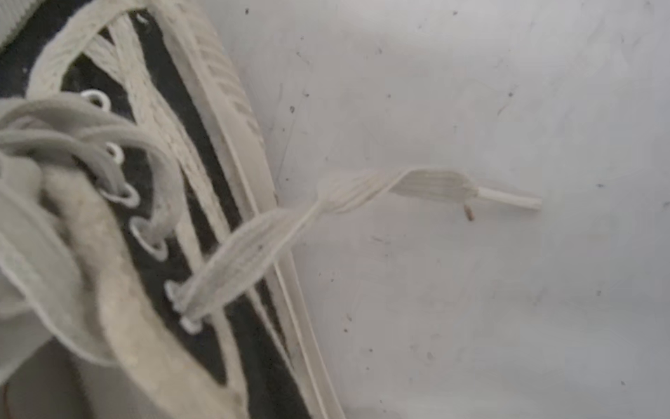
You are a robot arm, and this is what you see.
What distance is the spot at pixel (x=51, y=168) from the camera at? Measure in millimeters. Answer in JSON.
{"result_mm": 78}

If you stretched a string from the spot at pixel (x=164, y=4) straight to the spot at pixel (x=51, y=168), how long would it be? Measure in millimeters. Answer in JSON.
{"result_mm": 57}

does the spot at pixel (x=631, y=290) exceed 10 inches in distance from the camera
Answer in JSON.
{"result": false}

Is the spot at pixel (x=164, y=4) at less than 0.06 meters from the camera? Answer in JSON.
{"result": false}

